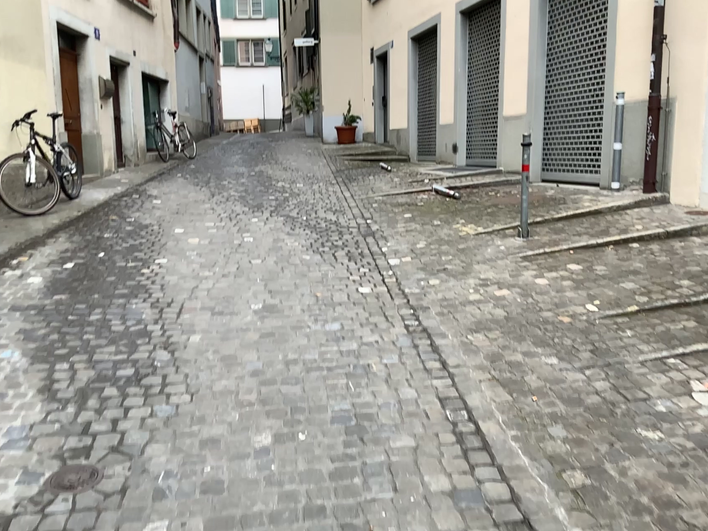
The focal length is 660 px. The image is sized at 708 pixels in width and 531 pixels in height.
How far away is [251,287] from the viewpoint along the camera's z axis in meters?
4.51

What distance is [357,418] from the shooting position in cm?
276

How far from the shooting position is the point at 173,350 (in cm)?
344

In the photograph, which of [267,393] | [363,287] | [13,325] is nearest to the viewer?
[267,393]

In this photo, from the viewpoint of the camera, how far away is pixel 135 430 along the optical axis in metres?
2.66

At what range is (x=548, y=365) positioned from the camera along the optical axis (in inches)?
128

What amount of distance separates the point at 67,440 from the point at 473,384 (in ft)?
5.71

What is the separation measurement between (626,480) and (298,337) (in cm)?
183

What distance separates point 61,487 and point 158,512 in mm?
400

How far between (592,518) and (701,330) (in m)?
1.95

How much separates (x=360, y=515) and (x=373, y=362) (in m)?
1.20

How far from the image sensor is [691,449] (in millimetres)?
2522

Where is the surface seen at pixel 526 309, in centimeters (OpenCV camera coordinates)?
(104, 26, 401)

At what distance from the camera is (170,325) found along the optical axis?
3.79 meters

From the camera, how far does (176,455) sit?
2.48 meters

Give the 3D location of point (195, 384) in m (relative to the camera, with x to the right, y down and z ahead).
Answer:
(-0.73, 0.55, 3.05)

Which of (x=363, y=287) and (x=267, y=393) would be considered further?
(x=363, y=287)

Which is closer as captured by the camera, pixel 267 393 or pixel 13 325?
pixel 267 393

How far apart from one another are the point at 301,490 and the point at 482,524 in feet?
2.00

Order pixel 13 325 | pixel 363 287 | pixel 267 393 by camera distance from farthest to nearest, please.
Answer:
1. pixel 363 287
2. pixel 13 325
3. pixel 267 393

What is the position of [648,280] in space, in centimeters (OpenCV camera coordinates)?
(196, 11, 446)

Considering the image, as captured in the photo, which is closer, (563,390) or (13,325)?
(563,390)

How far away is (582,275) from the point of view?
15.2 feet
